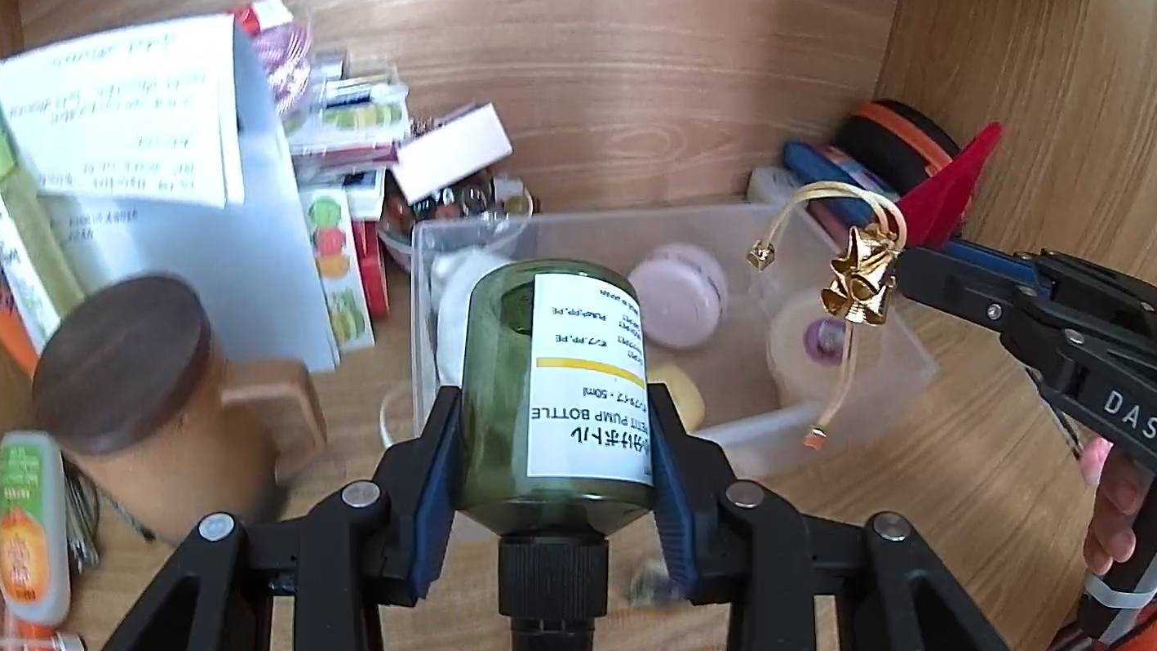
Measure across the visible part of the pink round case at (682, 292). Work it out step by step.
Real size ≈ 6.4 cm
Edges: (667, 244), (699, 346)
Size in pixels = √((699 - 667)² + (346 - 244)²) = 107 px
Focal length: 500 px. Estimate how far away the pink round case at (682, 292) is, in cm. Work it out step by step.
Distance from the camera = focal length × real size / size in pixels = 500 × 6.4 / 107 = 29.9 cm
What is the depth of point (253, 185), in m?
0.20
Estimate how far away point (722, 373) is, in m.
0.30
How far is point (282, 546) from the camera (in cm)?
6.6
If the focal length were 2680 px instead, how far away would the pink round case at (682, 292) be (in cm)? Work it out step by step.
Distance from the camera = focal length × real size / size in pixels = 2680 × 6.4 / 107 = 160.3 cm
